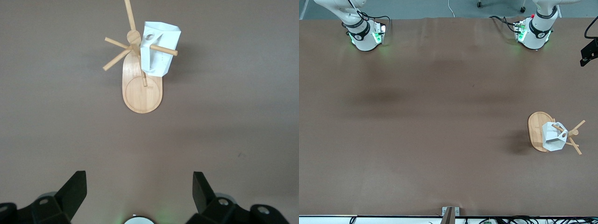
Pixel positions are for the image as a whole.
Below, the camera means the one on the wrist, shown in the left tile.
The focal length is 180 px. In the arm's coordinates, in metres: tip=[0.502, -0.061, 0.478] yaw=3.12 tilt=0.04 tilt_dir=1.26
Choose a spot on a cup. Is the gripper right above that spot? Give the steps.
Cup: at (160, 55)
Spot straight below the gripper: (149, 114)
Gap right in the picture: about 0.032 m
Gap up in the picture: about 0.156 m
Picture right, in the arm's axes = (cos(yaw), sin(yaw)) = (cos(3.12), sin(3.12)) = (-1.000, 0.022)
Picture up, in the arm's axes = (-sin(yaw), cos(yaw)) = (-0.022, -1.000)
Move = gap right * picture right + gap up * picture up = 0.032 * (-1.000, 0.022) + 0.156 * (-0.022, -1.000) = (-0.035, -0.155) m
New position = tip + move = (0.502, -0.061) + (-0.035, -0.155) = (0.467, -0.216) m
Distance to move = sqrt((-0.035)^2 + (-0.155)^2) = 0.159 m
Lined up (within 0.02 m)? 0.159 >= 0.02, so no
